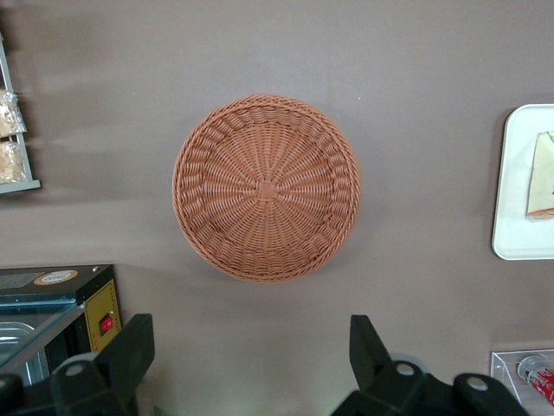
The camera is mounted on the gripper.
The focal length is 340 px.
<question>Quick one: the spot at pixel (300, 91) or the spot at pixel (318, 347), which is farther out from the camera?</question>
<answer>The spot at pixel (318, 347)</answer>
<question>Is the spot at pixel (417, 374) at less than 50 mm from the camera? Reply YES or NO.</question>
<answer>NO</answer>
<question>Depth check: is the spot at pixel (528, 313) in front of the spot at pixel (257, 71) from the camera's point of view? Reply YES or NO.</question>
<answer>NO</answer>
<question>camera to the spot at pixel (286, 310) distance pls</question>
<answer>619 mm</answer>
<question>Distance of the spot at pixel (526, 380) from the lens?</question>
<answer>626 mm</answer>
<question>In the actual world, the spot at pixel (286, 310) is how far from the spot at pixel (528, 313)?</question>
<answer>453 mm</answer>
